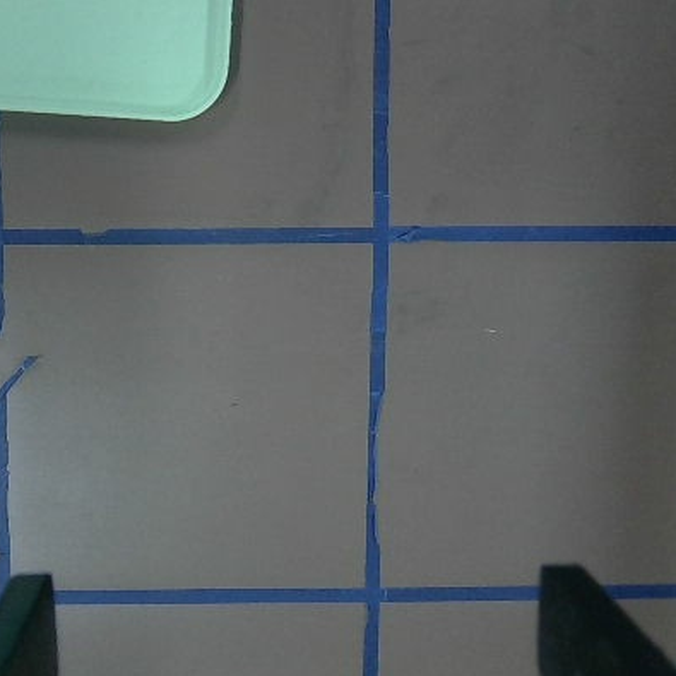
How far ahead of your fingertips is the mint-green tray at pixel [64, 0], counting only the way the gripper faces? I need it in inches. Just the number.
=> 13.2
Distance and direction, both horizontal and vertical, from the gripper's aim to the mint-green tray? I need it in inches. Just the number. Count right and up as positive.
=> -4.5, 8.0
